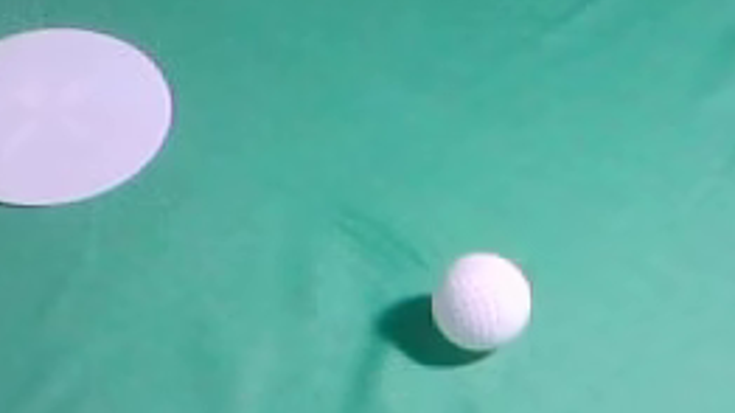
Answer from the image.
(1) Tell me if the ball would slide into a 5.1 centimeters opening without touching the sides.
1: Yes 2: No
Solution: 1: Yes
(2) Need to know the nearer one: the ball or the plate.
1: the ball 2: the plate
Solution: 1: the ball
